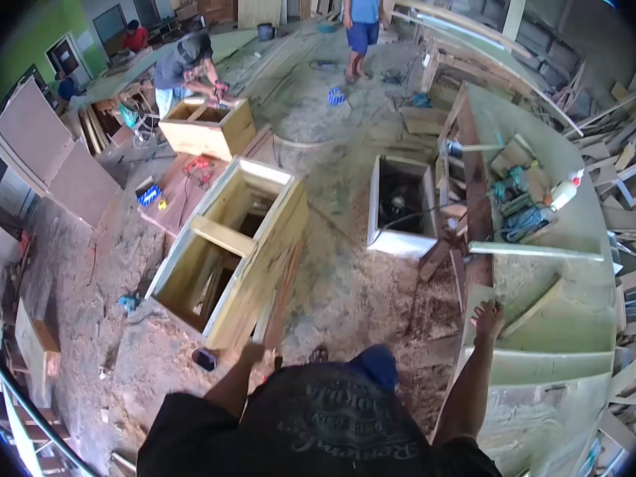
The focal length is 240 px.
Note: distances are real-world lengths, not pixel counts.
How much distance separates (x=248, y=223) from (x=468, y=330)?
127.7 centimetres

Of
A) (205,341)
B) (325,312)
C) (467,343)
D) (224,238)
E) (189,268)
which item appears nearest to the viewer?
(467,343)

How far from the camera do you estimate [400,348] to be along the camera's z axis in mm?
1251

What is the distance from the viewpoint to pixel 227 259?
3.618 feet

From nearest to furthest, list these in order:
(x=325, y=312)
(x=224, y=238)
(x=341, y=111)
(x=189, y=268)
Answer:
(x=224, y=238) → (x=189, y=268) → (x=325, y=312) → (x=341, y=111)

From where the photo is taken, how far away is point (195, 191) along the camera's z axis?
1615 mm

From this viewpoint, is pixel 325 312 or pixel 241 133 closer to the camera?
pixel 325 312

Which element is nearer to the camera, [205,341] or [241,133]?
[205,341]

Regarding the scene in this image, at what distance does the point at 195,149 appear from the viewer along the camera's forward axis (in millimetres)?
1662

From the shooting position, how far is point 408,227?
1.747 metres

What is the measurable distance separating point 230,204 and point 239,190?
85mm

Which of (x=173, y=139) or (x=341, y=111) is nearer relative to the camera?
(x=173, y=139)

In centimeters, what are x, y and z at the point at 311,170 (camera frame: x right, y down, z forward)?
(-4.8, -51.6, 181.1)

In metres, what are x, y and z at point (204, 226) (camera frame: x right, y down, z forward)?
(-0.426, -0.048, 0.849)

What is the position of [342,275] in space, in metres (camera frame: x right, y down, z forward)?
(0.146, 0.223, 1.457)

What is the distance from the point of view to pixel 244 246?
2.711ft

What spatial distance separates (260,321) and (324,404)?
0.790 meters

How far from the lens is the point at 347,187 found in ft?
5.698

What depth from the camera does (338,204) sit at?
1.670 meters

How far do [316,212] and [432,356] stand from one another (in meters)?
1.202

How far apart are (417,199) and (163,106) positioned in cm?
221.3

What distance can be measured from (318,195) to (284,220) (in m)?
0.836

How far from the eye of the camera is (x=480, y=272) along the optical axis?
774 mm
